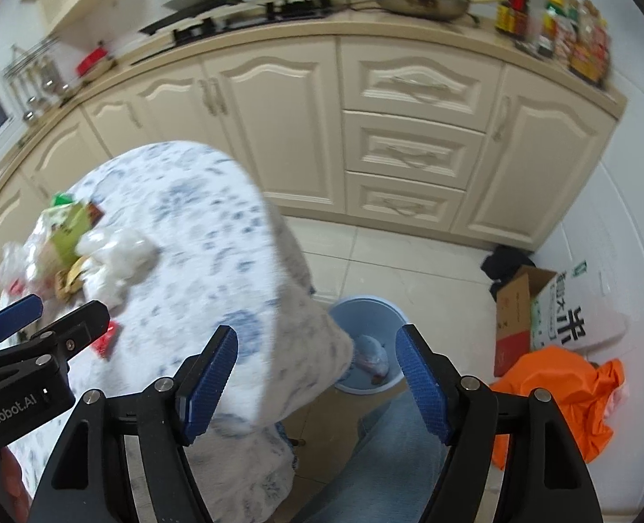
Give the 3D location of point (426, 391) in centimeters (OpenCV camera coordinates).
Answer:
(3.5, 4.3, 7.9)

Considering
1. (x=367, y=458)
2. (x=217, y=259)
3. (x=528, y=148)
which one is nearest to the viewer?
(x=217, y=259)

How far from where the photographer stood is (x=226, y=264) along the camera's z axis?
0.700 ft

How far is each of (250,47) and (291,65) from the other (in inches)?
4.87

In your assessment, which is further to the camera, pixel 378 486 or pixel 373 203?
pixel 373 203

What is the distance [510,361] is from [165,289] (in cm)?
90.4

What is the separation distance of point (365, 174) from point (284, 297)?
71.9 cm

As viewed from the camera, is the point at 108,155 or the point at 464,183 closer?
the point at 464,183

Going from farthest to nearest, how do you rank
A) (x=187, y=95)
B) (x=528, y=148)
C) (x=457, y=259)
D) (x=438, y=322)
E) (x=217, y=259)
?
(x=457, y=259)
(x=438, y=322)
(x=187, y=95)
(x=528, y=148)
(x=217, y=259)

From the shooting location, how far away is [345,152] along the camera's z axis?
780 mm

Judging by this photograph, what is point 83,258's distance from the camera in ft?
0.69

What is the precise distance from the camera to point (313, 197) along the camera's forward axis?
1.00 metres

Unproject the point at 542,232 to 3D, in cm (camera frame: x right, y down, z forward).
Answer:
(81.9, -10.3, 76.6)

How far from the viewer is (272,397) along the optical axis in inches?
6.61

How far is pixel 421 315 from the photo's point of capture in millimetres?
890

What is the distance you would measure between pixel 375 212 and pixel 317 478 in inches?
36.44

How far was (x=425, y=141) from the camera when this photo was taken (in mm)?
665

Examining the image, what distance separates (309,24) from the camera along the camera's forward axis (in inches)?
17.81

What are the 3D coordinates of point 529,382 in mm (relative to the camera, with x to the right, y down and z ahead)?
(435, 254, 407)

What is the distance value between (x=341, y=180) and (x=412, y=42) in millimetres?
515

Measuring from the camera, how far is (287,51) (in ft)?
1.73

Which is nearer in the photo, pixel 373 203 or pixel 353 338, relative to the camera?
pixel 353 338

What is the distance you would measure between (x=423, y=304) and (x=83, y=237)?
947 mm
